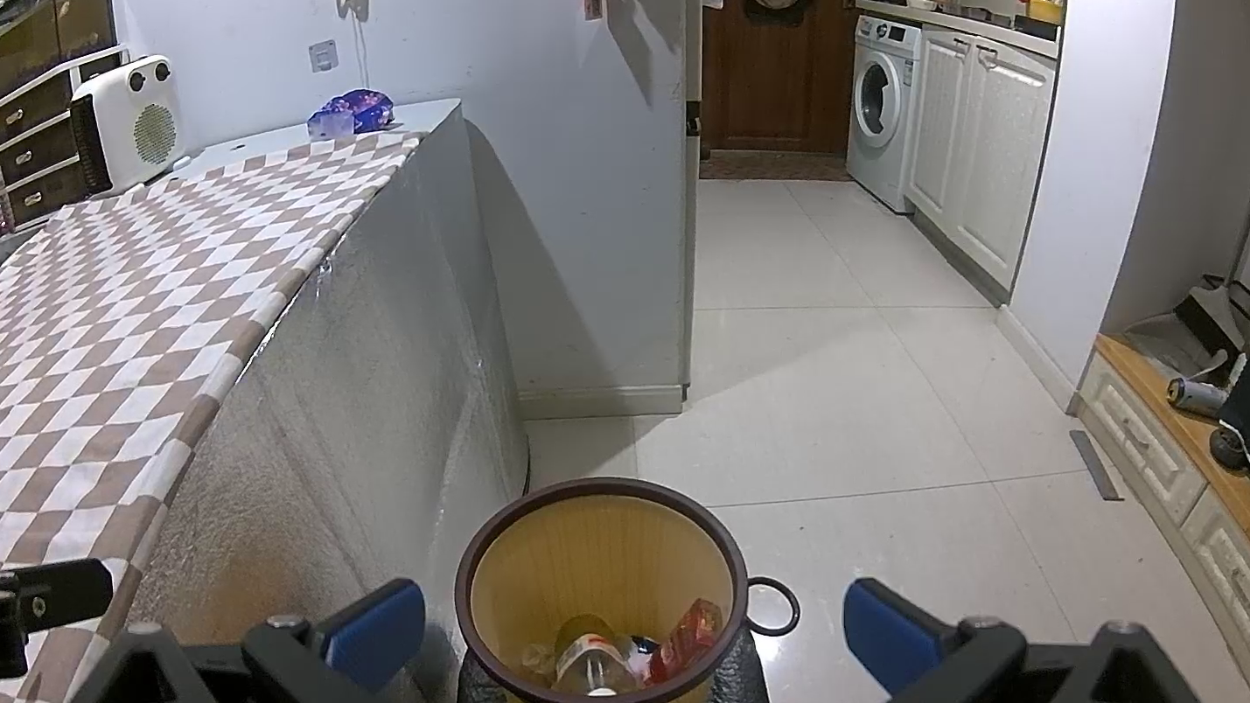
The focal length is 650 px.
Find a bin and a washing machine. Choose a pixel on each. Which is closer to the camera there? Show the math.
Bin: at (632, 552), depth ≈ 66.4 cm
Washing machine: at (885, 47), depth ≈ 229.7 cm
Comparison: 66.4 < 229.7
Closer to the camera: bin
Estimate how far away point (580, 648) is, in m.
0.58
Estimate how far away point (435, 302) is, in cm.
80.1
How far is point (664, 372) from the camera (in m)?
1.47
